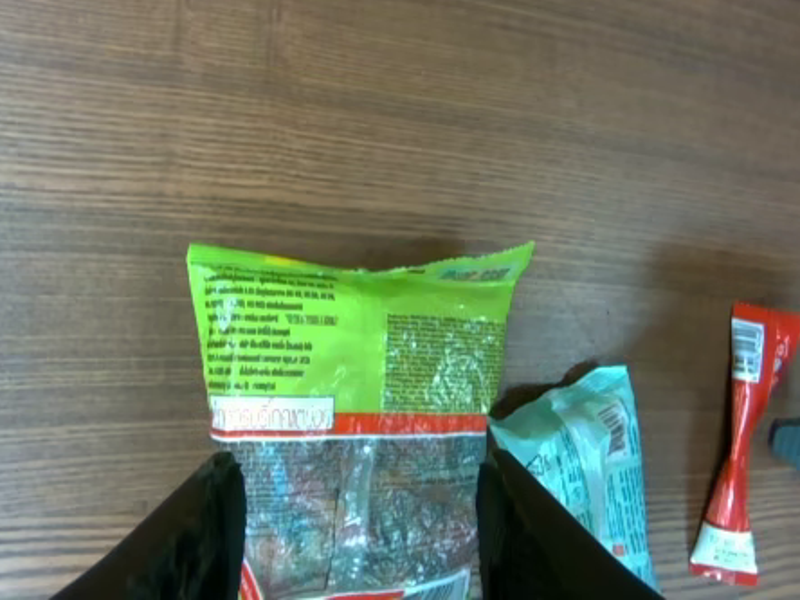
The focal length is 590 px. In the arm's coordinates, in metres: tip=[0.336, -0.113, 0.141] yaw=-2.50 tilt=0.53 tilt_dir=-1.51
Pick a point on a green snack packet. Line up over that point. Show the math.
Green snack packet: pixel (354, 355)
Going straight down, the gripper lands at: (259, 361)
Error right in the picture ≈ 0.036 m
Error up in the picture ≈ 0.001 m
Picture right, in the arm's axes = (cos(yaw), sin(yaw)) = (cos(-2.50), sin(-2.50)) = (-0.801, -0.598)
Picture up, in the arm's axes = (-sin(yaw), cos(yaw)) = (0.598, -0.801)
Move = error right × picture right + error up × picture up = 0.036 × (-0.801, -0.598) + 0.001 × (0.598, -0.801) = (-0.028, -0.022) m
Goal = tip + move = (0.336, -0.113) + (-0.028, -0.022) = (0.308, -0.135) m
Distance to move = √((-0.028)² + (-0.022)²) = 0.036 m
Lined up before moving (within 0.02 m)? 0.036 ≥ 0.02, so no
